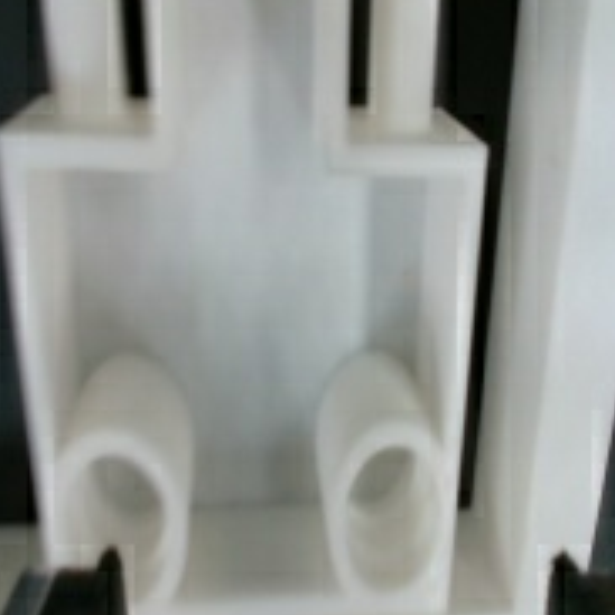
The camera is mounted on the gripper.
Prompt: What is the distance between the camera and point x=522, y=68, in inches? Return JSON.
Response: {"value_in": 5.8}

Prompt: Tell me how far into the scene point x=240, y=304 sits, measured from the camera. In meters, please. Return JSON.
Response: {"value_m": 0.152}

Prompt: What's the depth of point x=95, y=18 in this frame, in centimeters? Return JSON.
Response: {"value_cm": 13.0}

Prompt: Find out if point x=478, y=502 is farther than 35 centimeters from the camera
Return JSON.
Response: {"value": false}

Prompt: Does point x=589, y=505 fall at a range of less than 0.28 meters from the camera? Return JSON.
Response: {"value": true}

